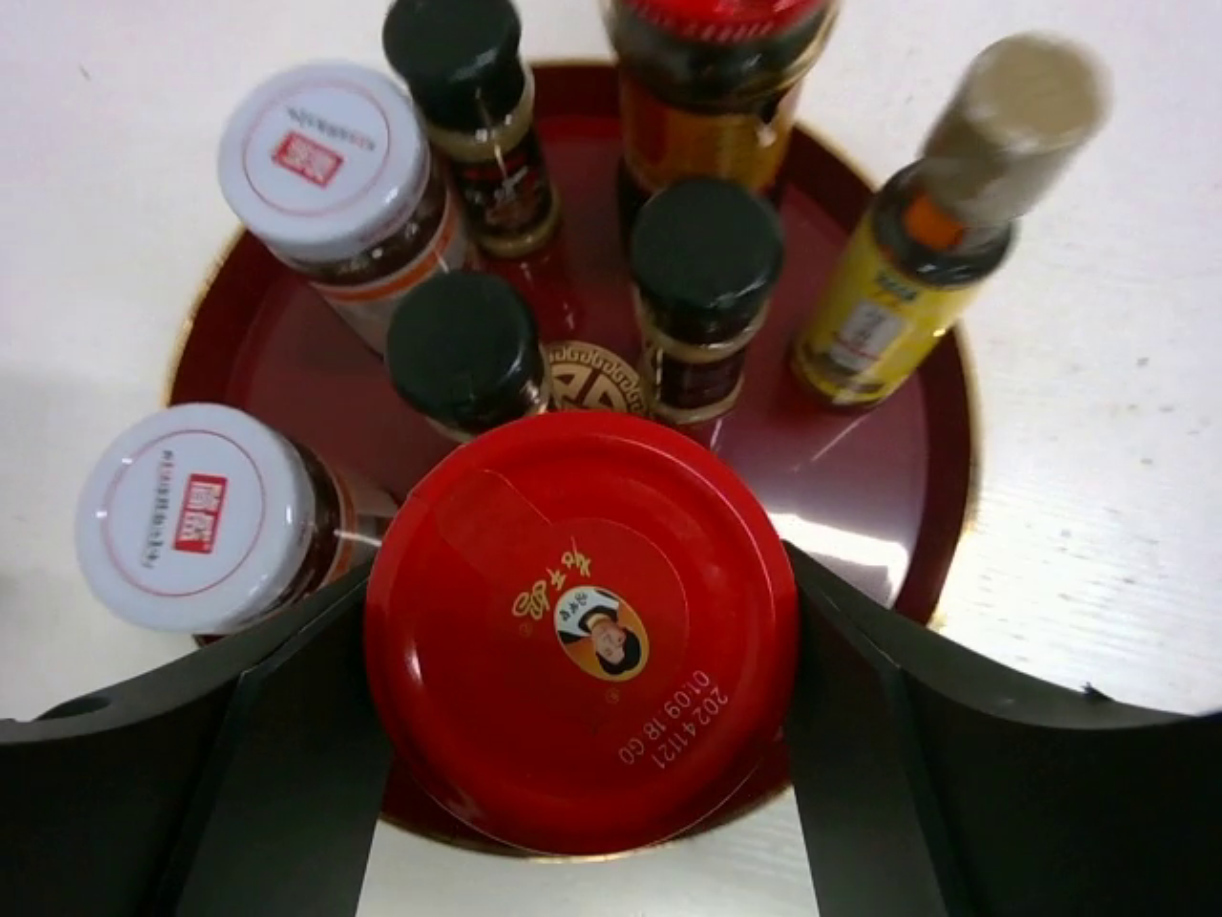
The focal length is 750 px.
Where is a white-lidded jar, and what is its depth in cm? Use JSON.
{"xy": [214, 520], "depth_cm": 19.6}
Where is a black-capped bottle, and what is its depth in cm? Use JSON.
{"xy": [464, 354], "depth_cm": 19.2}
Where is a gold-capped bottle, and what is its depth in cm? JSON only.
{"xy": [1028, 104], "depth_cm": 14.6}
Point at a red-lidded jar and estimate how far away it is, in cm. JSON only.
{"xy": [583, 606], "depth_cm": 10.8}
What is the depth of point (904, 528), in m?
0.28
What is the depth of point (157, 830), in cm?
6.5
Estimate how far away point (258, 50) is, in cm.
34.7
